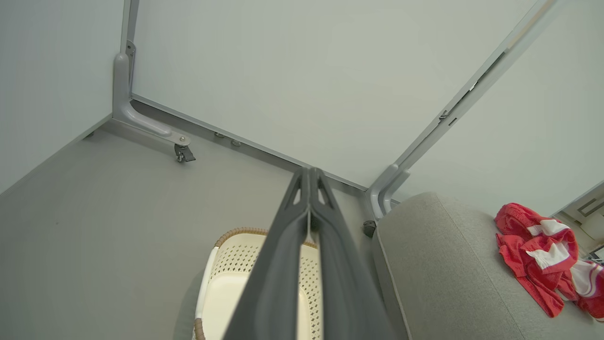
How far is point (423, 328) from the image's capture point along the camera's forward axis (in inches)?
19.05

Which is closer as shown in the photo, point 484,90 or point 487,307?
point 487,307

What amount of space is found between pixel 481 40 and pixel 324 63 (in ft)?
1.526

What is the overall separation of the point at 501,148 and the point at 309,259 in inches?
35.13

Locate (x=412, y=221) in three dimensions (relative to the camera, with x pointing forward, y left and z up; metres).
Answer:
(0.635, -0.307, -0.161)

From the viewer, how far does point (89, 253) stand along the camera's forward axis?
434 millimetres

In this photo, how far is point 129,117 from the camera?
2.008 feet

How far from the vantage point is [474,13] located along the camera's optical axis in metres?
0.611

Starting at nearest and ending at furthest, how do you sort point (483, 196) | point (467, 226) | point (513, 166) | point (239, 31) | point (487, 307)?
point (487, 307), point (467, 226), point (239, 31), point (513, 166), point (483, 196)

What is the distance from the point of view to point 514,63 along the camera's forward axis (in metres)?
0.689

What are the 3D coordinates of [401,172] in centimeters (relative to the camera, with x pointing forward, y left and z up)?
(92.6, -40.2, -3.8)

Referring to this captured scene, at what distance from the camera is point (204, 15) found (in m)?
0.591

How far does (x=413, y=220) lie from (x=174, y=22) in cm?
84.0

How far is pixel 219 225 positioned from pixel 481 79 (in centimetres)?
92.7

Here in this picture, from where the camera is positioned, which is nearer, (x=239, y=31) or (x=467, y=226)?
(x=467, y=226)

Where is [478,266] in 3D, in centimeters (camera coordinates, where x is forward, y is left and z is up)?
(47.0, -37.2, -21.8)

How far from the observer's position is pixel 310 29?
2.042 feet

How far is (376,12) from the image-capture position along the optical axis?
1.980 ft

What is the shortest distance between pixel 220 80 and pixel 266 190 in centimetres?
38.1

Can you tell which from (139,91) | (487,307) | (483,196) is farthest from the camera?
(483,196)

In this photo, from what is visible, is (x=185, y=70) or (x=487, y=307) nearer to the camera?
(x=487, y=307)

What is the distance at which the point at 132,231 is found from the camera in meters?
0.503

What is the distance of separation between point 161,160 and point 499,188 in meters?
1.361
